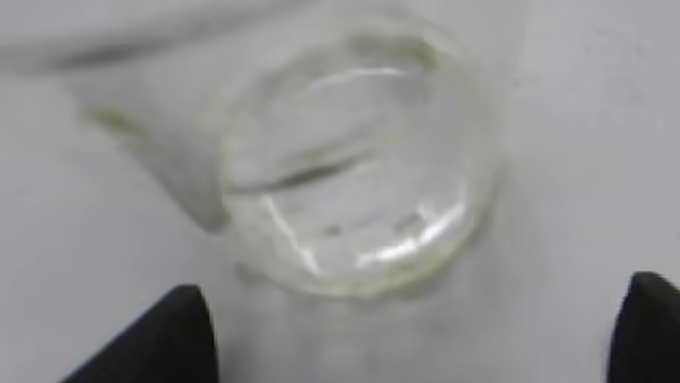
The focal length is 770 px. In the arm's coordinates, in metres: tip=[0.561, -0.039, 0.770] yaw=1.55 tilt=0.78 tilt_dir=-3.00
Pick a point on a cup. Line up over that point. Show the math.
Cup: at (347, 144)
Going straight down, the gripper lands at: (421, 356)
Error right in the image ≈ -0.013 m
Error up in the image ≈ 0.038 m
Image right, in the arm's axes = (cos(yaw), sin(yaw)) = (cos(1.55), sin(1.55)) = (0.021, 1.000)
Image up, in the arm's axes = (-sin(yaw), cos(yaw)) = (-1.000, 0.021)
Move = error right * image right + error up * image up = -0.013 * (0.021, 1.000) + 0.038 * (-1.000, 0.021) = (-0.038, -0.012) m
New position = tip + move = (0.561, -0.039) + (-0.038, -0.012) = (0.523, -0.051) m
Distance to move = sqrt((-0.038)^2 + (-0.012)^2) = 0.040 m
Lined up before the move (within 0.02 m)? 0.040 >= 0.02, so no
